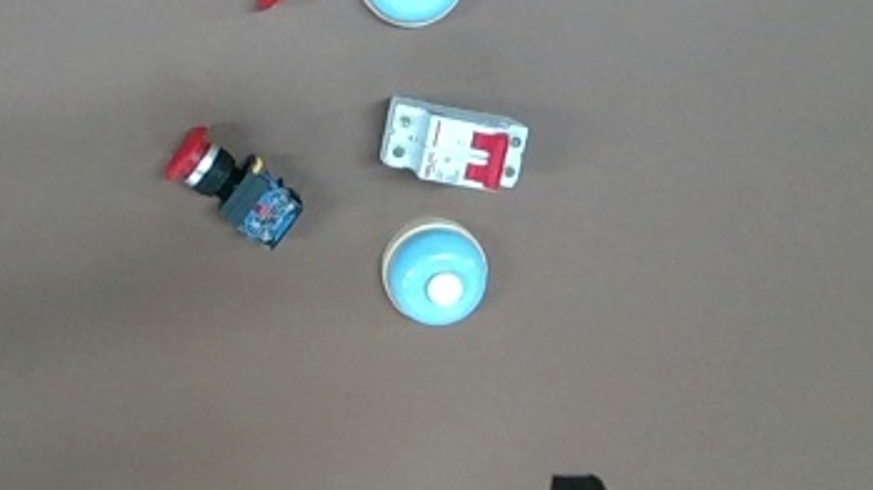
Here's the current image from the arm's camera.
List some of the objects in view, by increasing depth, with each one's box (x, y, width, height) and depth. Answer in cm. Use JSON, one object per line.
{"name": "small toy figure", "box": [380, 98, 148, 92], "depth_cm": 52.5}
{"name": "small toy figure", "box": [165, 125, 138, 125], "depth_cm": 56.2}
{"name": "blue round cap", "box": [383, 220, 105, 105], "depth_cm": 56.6}

